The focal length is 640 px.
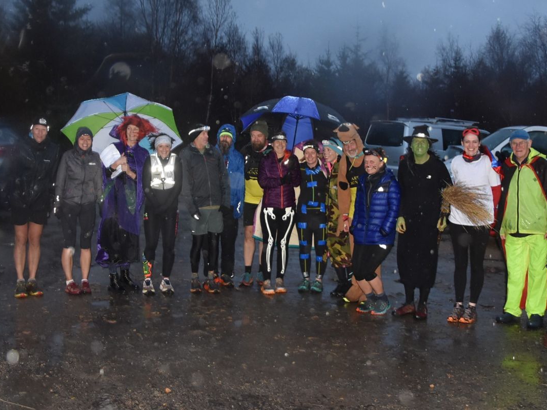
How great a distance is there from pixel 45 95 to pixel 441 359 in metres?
26.7

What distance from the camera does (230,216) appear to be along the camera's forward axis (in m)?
7.88

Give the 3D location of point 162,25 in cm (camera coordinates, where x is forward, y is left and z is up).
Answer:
(3722, 639, 1037)

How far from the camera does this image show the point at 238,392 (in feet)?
15.4

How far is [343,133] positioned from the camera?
7.61 metres

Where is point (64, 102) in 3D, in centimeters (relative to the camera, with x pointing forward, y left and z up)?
(2821, 910, 446)

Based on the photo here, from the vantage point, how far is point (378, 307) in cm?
691

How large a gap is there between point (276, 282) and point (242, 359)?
8.15 ft

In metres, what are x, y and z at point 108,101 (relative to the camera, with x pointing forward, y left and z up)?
(7.67, 1.96, 1.23)

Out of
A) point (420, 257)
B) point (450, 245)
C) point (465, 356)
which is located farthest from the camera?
point (450, 245)

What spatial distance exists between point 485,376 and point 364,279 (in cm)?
198

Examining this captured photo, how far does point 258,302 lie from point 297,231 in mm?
1120

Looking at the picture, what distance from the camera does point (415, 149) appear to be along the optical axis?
6.75 meters

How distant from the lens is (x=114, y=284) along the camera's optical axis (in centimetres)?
758

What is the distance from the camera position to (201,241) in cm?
772

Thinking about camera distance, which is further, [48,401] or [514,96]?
[514,96]

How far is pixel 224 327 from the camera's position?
20.6 feet

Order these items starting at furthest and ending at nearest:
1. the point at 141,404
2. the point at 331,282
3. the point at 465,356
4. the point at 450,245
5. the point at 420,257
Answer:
the point at 450,245 > the point at 331,282 > the point at 420,257 > the point at 465,356 > the point at 141,404

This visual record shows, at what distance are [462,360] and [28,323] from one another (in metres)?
4.01

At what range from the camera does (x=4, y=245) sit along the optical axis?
10.0 m

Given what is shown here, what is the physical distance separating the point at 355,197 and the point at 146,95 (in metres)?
29.0

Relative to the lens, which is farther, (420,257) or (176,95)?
(176,95)

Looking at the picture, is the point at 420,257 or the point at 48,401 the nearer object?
the point at 48,401
